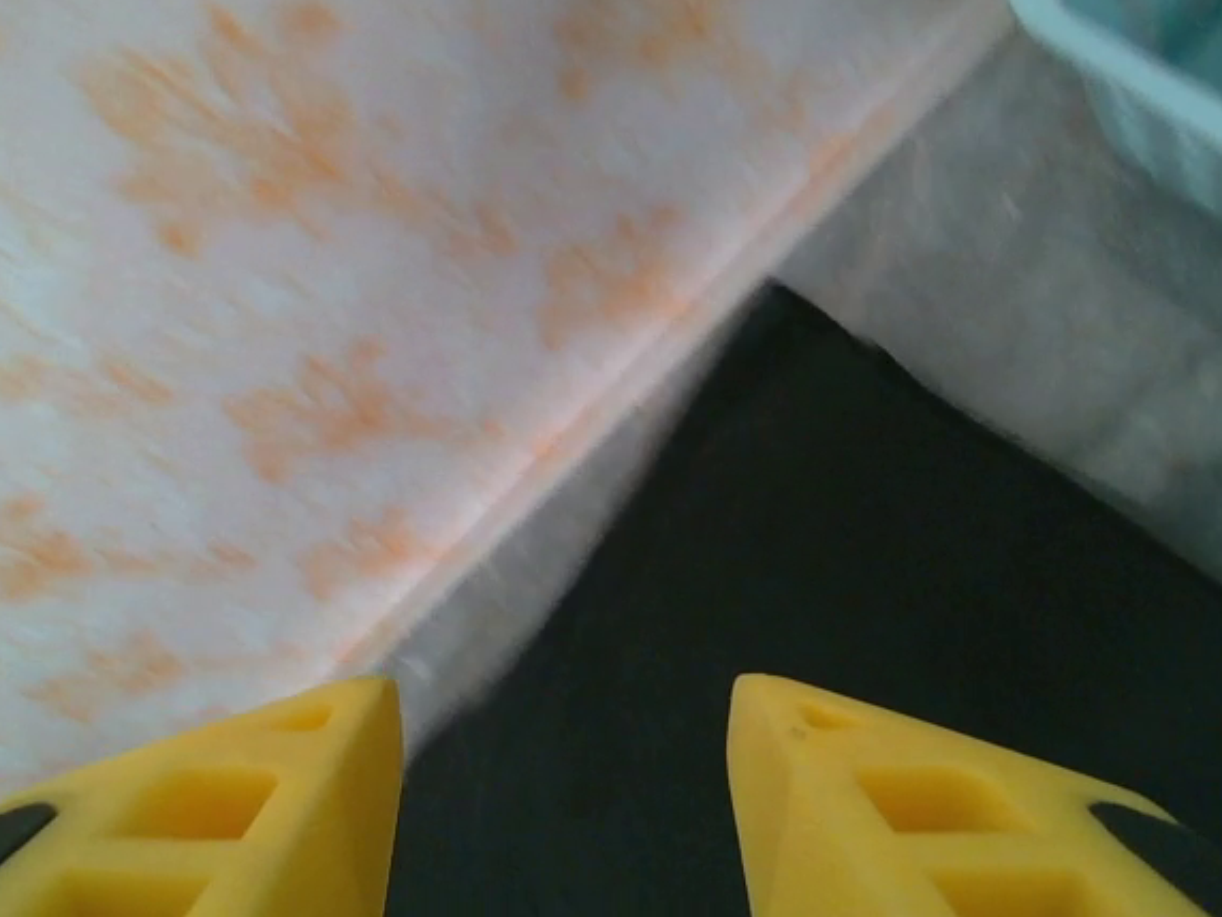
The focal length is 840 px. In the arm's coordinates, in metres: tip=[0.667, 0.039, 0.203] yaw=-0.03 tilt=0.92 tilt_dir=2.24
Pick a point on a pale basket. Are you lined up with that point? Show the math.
Pale basket: pixel (1131, 3)
Spot straight below the gripper: (969, 628)
Offset right in the image ≈ 0.055 m
Offset up in the image ≈ 0.126 m
Image right, in the arm's axes = (cos(yaw), sin(yaw)) = (cos(-0.03), sin(-0.03)) = (1.000, -0.030)
Image up, in the arm's axes = (-sin(yaw), cos(yaw)) = (0.030, 1.000)
Move = offset right × image right + offset up × image up = 0.055 × (1.000, -0.030) + 0.126 × (0.030, 1.000) = (0.059, 0.124) m
New position = tip + move = (0.667, 0.039) + (0.059, 0.124) = (0.726, 0.163) m
Length of the move = √(0.059² + 0.124²) = 0.137 m
Lined up (within 0.02 m)? 0.137 ≥ 0.02, so no
